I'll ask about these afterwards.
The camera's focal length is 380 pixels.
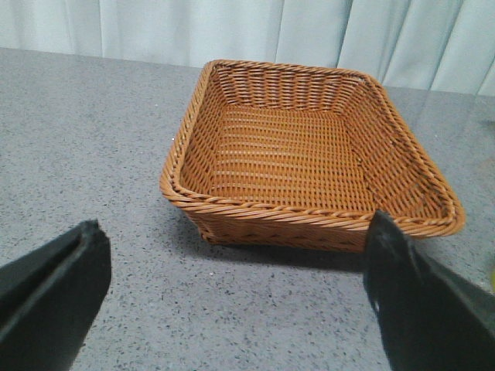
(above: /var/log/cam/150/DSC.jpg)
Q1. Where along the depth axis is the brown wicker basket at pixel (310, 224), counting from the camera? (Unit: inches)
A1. 10.8 in

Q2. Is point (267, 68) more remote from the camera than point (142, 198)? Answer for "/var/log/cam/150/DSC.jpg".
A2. Yes

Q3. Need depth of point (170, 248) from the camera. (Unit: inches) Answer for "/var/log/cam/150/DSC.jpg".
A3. 12.7 in

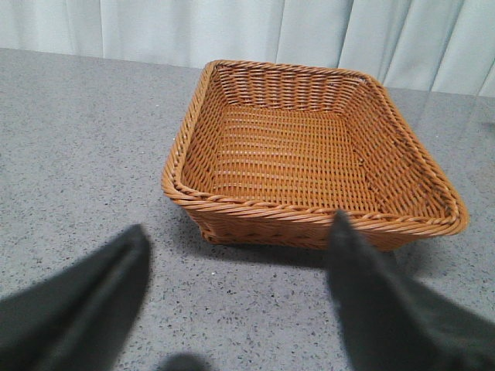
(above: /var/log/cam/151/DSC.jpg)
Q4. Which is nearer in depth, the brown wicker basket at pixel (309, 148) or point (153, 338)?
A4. Point (153, 338)

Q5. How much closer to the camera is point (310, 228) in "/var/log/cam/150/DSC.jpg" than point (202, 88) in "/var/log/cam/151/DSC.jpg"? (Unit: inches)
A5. 6.8 in

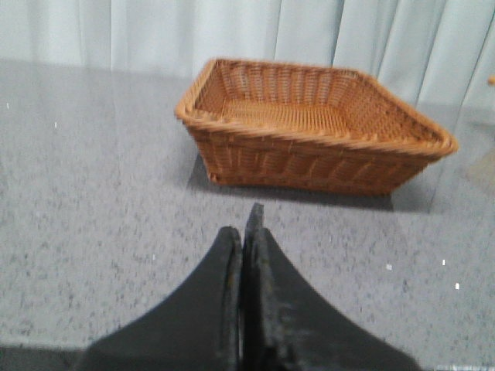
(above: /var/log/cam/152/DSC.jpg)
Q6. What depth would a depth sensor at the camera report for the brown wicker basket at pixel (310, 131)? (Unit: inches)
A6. 11.7 in

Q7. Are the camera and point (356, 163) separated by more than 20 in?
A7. No

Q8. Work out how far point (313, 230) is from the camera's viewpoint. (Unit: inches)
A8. 11.5 in

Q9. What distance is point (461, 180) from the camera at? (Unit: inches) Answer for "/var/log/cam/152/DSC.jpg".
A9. 16.3 in

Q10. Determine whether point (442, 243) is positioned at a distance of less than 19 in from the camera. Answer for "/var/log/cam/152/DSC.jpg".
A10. Yes

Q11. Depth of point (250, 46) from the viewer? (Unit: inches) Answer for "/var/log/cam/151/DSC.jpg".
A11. 27.1 in

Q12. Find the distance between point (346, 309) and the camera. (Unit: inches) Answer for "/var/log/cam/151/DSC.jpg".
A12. 4.0 in

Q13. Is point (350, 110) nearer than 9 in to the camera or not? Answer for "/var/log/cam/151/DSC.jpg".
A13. No

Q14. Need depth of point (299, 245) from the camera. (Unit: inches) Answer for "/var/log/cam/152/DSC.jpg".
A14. 10.7 in

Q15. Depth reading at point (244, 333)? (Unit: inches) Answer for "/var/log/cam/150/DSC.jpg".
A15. 10.4 in

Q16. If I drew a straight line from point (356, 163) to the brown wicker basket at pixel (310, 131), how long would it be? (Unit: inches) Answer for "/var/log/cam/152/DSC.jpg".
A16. 2.0 in

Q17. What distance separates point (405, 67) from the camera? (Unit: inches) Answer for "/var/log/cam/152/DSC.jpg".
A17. 29.8 in

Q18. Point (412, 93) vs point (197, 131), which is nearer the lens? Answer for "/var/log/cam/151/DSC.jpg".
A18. Point (197, 131)

